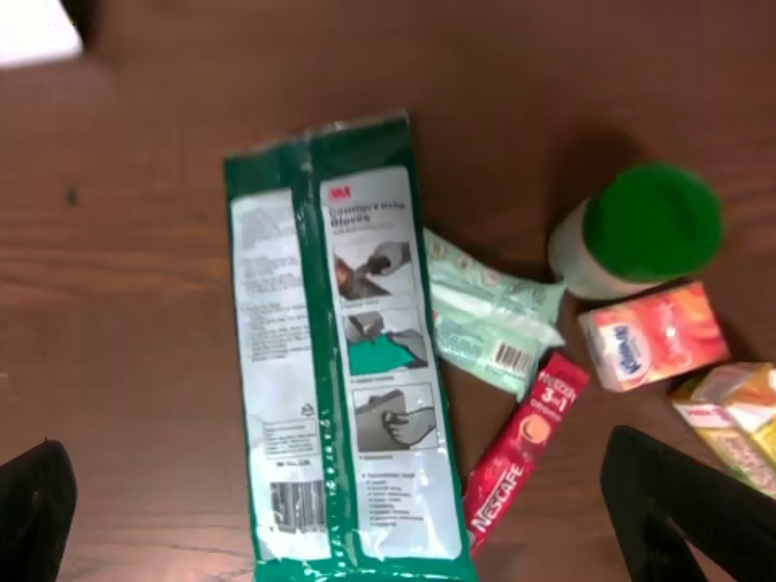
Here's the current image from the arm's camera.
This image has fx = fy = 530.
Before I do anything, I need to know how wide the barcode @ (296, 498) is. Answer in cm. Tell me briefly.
It measures about 3.4 cm.
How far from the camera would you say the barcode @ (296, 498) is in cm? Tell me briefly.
33.0 cm, roughly.
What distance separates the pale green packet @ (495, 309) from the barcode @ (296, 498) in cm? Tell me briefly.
approx 17.5 cm
